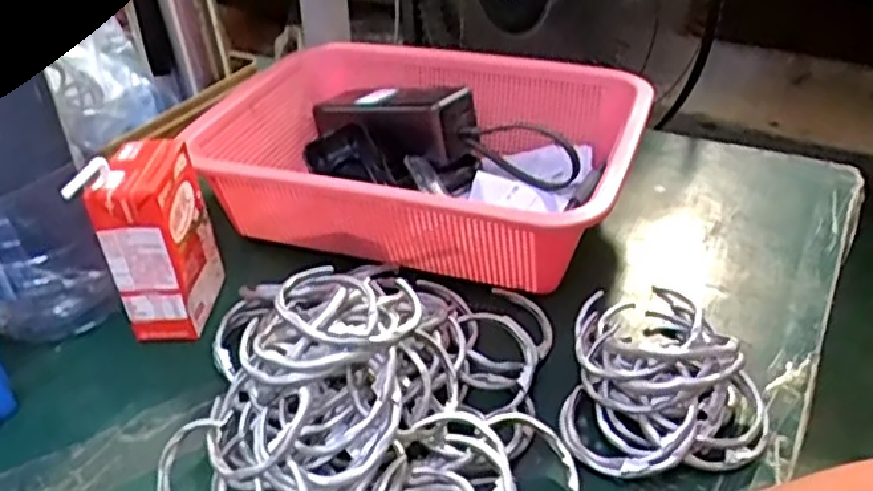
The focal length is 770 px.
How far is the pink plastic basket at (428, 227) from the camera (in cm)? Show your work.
Edges: (188, 125), (612, 209)
Real size ≈ 31.8 cm
Size in pixels = √((612 − 188)² + (209 − 125)²) = 432 px
Depth = focal length × real size / size in pixels = 770 × 31.8 / 432 = 56.7 cm
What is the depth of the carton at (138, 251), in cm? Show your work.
Edges: (97, 156), (194, 340)
Real size ≈ 12.9 cm
Size in pixels = √((194 − 97)² + (340 − 156)²) = 208 px
Depth = focal length × real size / size in pixels = 770 × 12.9 / 208 = 47.8 cm
